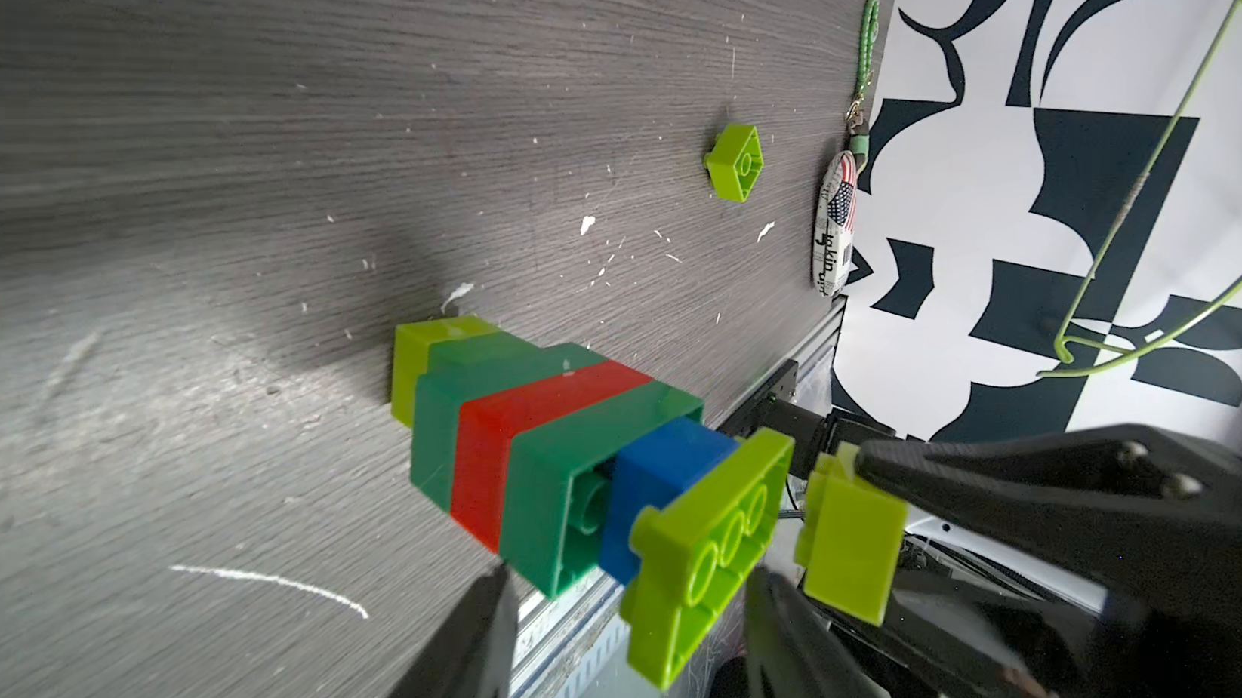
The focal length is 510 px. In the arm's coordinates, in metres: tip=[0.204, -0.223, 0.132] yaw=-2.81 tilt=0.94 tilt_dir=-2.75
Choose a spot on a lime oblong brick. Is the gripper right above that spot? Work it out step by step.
Lime oblong brick: at (707, 550)
Spot straight below the gripper: (319, 395)
Gap right in the picture ≈ 0.015 m
Gap up in the picture ≈ 0.007 m (measured in the arm's xy plane; from this camera angle, the point appears below the landing spot)
Picture right, in the arm's axes = (cos(yaw), sin(yaw)) = (cos(-2.81), sin(-2.81)) = (-0.946, -0.326)
Picture up, in the arm's axes = (-sin(yaw), cos(yaw)) = (0.326, -0.946)
Move = gap right × picture right + gap up × picture up = 0.015 × (-0.946, -0.326) + 0.007 × (0.326, -0.946) = (-0.012, -0.012) m
Target = tip + move = (0.204, -0.223) + (-0.012, -0.012) = (0.192, -0.235) m
Distance to move = √((-0.012)² + (-0.012)²) = 0.017 m
Lined up (within 0.02 m)? 0.017 < 0.02, so yes
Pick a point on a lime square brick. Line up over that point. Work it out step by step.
Lime square brick: at (852, 550)
Spot straight below the gripper: (319, 395)
Gap right in the picture ≈ 0.058 m
Gap up in the picture ≈ -0.018 m
Picture right, in the arm's axes = (cos(yaw), sin(yaw)) = (cos(-2.81), sin(-2.81)) = (-0.946, -0.326)
Picture up, in the arm's axes = (-sin(yaw), cos(yaw)) = (0.326, -0.946)
Move = gap right × picture right + gap up × picture up = 0.058 × (-0.946, -0.326) + (-0.018) × (0.326, -0.946) = (-0.061, -0.002) m
Target = tip + move = (0.204, -0.223) + (-0.061, -0.002) = (0.143, -0.225) m
Distance to move = √((-0.061)² + (-0.002)²) = 0.061 m
Lined up before moving (within 0.02 m)? 0.061 ≥ 0.02, so no
